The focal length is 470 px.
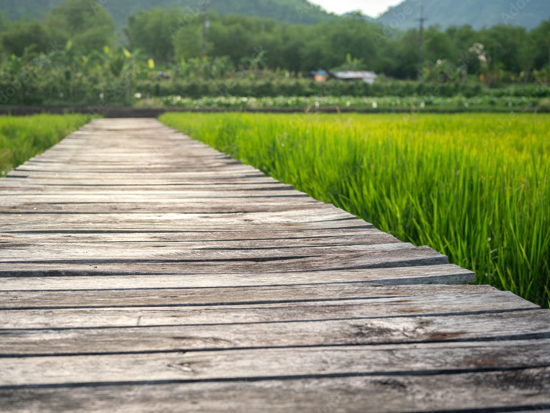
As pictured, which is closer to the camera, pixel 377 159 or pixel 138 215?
pixel 138 215

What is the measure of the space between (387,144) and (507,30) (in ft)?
220

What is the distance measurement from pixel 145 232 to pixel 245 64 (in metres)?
53.5

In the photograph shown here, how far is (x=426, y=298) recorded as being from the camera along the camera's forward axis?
4.58 ft

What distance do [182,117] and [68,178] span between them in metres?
7.54

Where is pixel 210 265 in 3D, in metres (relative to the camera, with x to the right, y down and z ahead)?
(-0.24, 0.22, 1.71)

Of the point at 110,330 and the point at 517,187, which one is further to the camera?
the point at 517,187

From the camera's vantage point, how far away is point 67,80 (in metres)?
21.9

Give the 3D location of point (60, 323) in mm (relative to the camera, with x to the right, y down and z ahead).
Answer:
(-557, 303, 1199)

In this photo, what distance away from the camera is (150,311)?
1284mm

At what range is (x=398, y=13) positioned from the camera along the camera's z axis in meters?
16.3

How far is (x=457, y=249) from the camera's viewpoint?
2281 millimetres

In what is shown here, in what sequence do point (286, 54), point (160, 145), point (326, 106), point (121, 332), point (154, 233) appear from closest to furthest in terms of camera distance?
point (121, 332) → point (154, 233) → point (160, 145) → point (326, 106) → point (286, 54)

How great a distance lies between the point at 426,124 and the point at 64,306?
25.9 ft

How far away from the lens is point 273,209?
268 centimetres

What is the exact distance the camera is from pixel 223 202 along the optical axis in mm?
2868

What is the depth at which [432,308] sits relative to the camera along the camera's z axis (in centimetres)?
133

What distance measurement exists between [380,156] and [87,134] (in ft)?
19.1

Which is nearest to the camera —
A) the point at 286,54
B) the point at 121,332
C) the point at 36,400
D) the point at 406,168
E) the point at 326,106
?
the point at 36,400

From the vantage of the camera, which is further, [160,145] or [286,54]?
[286,54]

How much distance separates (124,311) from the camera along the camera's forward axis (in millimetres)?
1276

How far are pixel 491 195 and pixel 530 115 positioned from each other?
1234 cm

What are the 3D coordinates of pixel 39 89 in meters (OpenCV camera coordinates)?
(-10.76, -5.35, 21.15)
